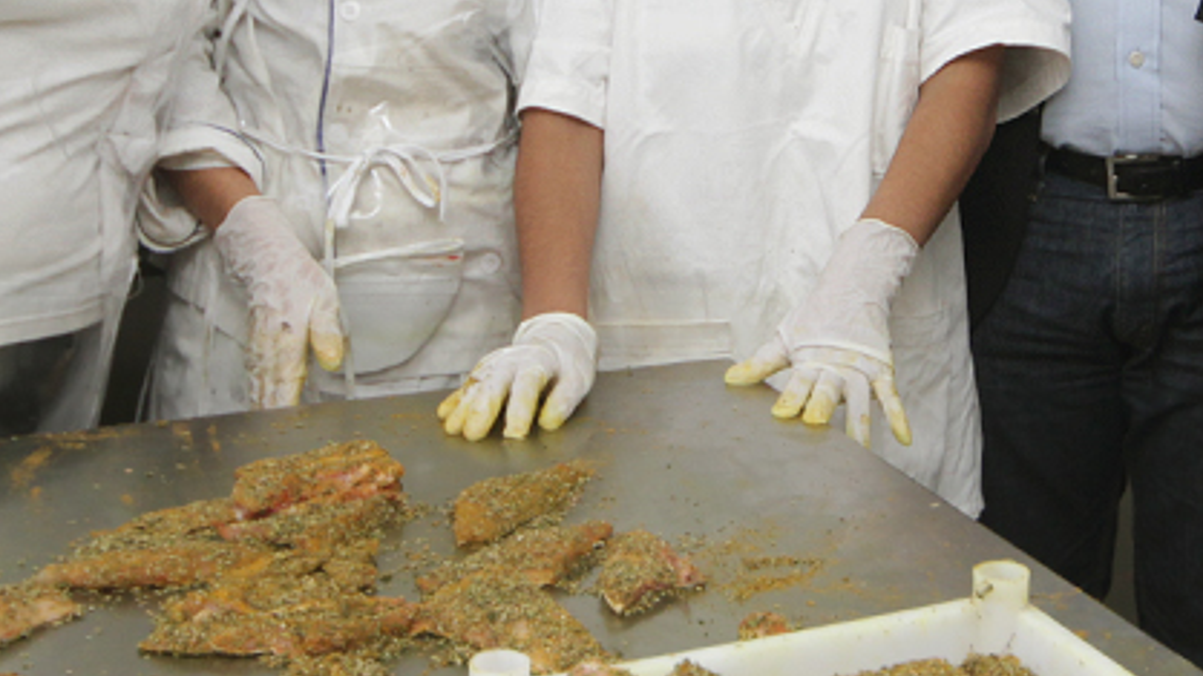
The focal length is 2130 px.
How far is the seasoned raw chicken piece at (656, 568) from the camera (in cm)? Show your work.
Opposite edges: (591, 579), (707, 579)
True span ≈ 8.2 cm
Span in the image = 707 - 591 = 116 px
Depth = focal length · true span / span in the image = 2130 · 8.2 / 116 = 150.6 cm
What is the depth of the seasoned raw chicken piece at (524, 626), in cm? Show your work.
Opposite edges: (425, 599), (606, 656)
True span ≈ 12.7 cm
Span in the image = √((606 - 425)² + (656 - 599)²) = 190 px
Depth = focal length · true span / span in the image = 2130 · 12.7 / 190 = 142.4 cm
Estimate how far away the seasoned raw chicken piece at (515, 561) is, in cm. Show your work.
Opposite edges: (418, 588), (611, 525)
True span ≈ 14.9 cm
Span in the image = √((611 - 418)² + (588 - 525)²) = 203 px
Depth = focal length · true span / span in the image = 2130 · 14.9 / 203 = 156.3 cm
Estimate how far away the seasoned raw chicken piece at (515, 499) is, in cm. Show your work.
Opposite edges: (452, 522), (592, 474)
True span ≈ 11.5 cm
Span in the image = √((592 - 452)² + (522 - 474)²) = 148 px
Depth = focal length · true span / span in the image = 2130 · 11.5 / 148 = 165.5 cm
